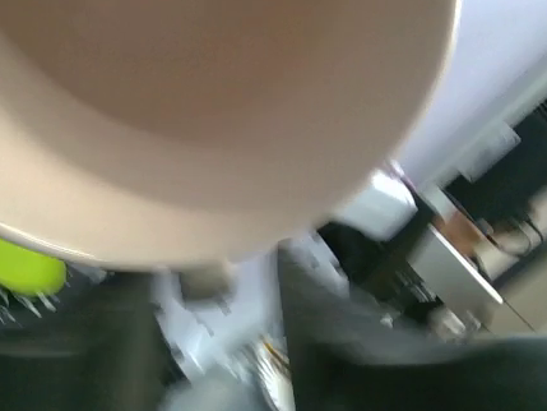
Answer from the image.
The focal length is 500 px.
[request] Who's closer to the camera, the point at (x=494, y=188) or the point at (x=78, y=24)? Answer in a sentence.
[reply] Of the point at (x=78, y=24) and the point at (x=494, y=188), the one nearer the lens is the point at (x=78, y=24).
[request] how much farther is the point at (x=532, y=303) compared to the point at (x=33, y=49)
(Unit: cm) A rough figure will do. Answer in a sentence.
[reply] Taking the point at (x=33, y=49) as the reference, the point at (x=532, y=303) is farther away by 409 cm.
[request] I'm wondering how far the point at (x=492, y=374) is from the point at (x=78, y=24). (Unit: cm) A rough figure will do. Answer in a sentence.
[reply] The point at (x=78, y=24) and the point at (x=492, y=374) are 9 cm apart.
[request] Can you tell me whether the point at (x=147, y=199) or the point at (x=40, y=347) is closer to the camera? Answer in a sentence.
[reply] In this photo, of the point at (x=147, y=199) and the point at (x=40, y=347), the one closer to the camera is the point at (x=40, y=347).
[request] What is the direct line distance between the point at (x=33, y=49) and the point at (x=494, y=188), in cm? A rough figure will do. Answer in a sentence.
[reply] The Euclidean distance from the point at (x=33, y=49) to the point at (x=494, y=188) measures 96 cm.
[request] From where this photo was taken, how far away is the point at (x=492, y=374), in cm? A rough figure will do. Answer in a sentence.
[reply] The point at (x=492, y=374) sits 5 cm from the camera.
